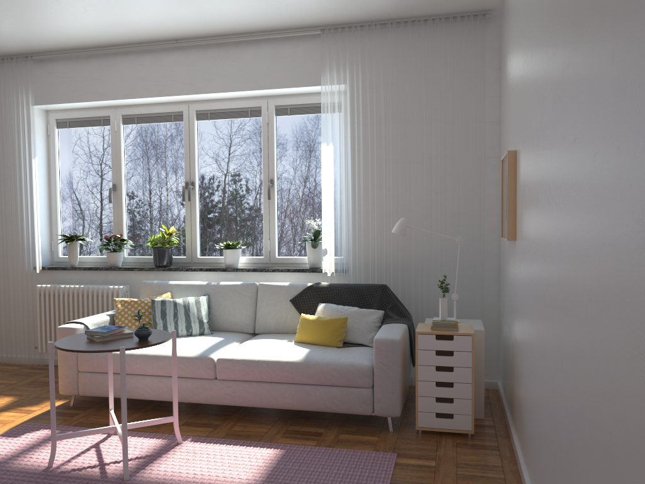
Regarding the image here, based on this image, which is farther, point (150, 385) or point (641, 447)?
point (150, 385)

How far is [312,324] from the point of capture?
392 centimetres

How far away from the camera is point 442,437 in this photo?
3.40m

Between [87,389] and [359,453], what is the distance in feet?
6.67

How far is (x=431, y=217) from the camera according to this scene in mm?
4367

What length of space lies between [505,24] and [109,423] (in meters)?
3.85

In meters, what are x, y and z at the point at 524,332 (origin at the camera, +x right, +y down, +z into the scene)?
(1.04, 0.41, 2.86)

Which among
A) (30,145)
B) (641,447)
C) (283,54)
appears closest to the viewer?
(641,447)

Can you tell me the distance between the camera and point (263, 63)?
4.71 m

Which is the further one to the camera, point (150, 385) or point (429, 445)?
point (150, 385)

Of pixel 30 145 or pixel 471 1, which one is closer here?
pixel 471 1

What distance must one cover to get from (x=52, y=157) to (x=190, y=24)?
81.9 inches

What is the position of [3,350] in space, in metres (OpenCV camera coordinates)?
(-3.06, 0.95, 5.35)

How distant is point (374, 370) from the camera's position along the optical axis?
11.4ft

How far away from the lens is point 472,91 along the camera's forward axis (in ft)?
13.9

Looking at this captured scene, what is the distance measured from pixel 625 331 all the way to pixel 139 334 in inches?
98.3

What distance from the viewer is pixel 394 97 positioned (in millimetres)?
4383

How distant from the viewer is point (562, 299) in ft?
6.12

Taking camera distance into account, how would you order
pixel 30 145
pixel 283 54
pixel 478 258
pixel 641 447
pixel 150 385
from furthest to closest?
pixel 30 145 → pixel 283 54 → pixel 478 258 → pixel 150 385 → pixel 641 447

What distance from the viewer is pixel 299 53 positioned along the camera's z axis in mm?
4635

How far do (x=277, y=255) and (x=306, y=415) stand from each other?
1.65 meters

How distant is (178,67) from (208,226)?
4.67ft

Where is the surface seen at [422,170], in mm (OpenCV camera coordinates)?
(780, -635, 4363)
